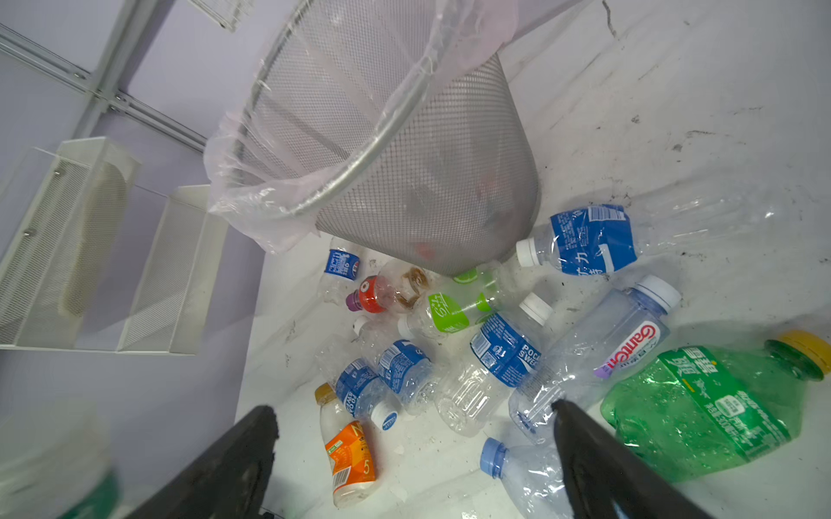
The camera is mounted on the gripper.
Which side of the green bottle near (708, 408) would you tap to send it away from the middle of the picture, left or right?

Left

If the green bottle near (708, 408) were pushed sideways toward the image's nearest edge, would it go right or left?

Right

